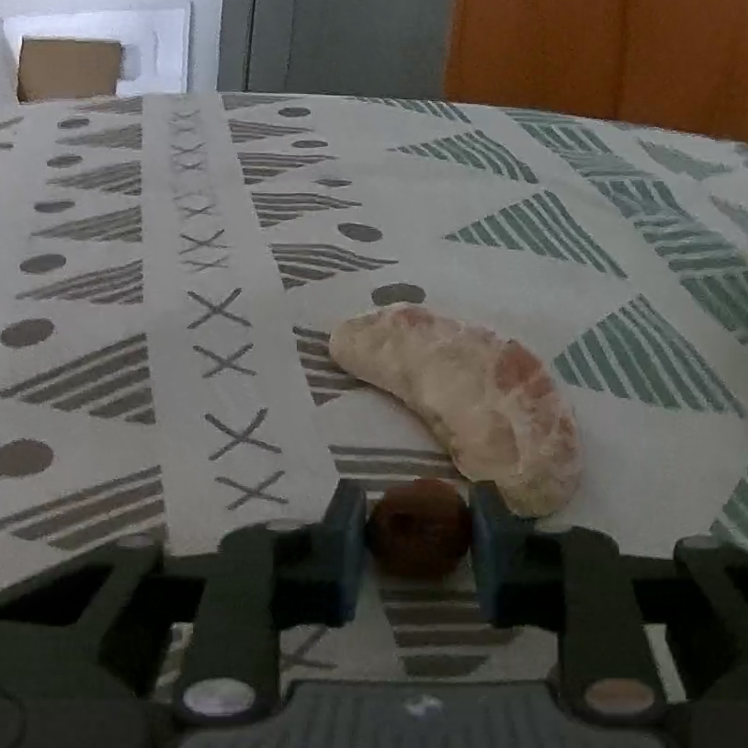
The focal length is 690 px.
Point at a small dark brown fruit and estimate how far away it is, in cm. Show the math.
Location: (420, 524)
Opposite edges: (418, 480), (418, 578)
Apparent size = 578 - 480 = 98 px
Actual size: about 2.1 cm
Distance = focal length * actual size / apparent size = 690 * 2.1 / 98 = 14.8 cm
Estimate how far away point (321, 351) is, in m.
0.217
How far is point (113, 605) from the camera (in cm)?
7.4
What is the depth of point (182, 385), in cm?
19.4
